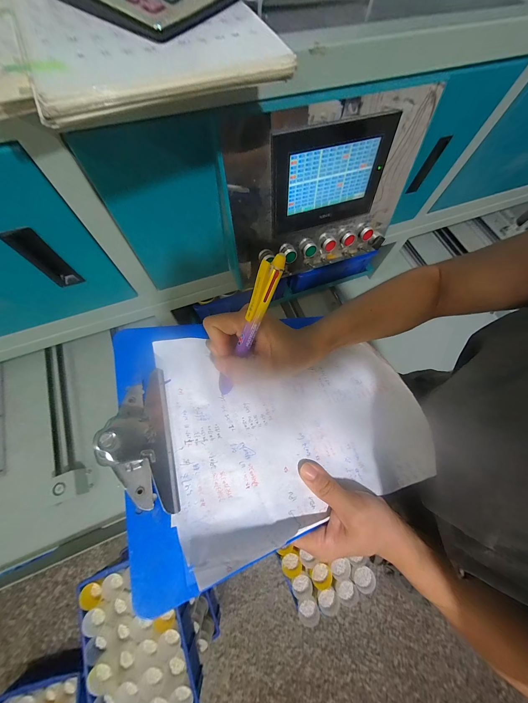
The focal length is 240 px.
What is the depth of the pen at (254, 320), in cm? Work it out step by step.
Edge pixels: (277, 253), (220, 392)
Actual size parallel to the image plane ≈ 12.6 cm
Apparent size = √((277 - 220)² + (392 - 253)²) = 150 px
Distance from the camera = focal length × actual size / apparent size = 240 × 12.6 / 150 = 20.2 cm
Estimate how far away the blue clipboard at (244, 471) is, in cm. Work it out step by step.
Edge pixels: (98, 462), (435, 462)
Actual size parallel to the image plane ≈ 35.8 cm
Apparent size = 435 - 98 = 337 px
Distance from the camera = focal length × actual size / apparent size = 240 × 35.8 / 337 = 25.5 cm
